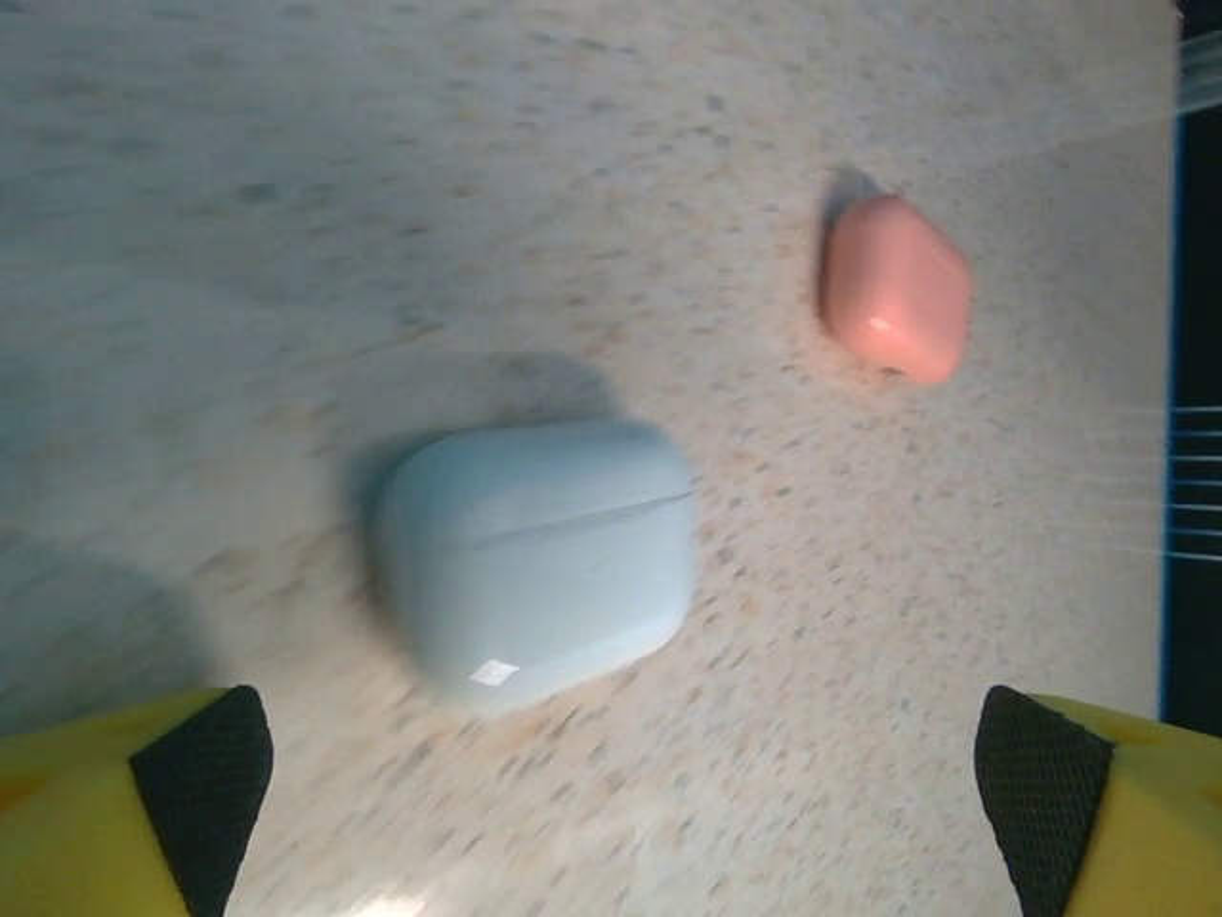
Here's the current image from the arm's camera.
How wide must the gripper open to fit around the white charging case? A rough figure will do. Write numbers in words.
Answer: Six centimetres
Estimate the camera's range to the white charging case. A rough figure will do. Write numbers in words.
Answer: Eleven centimetres
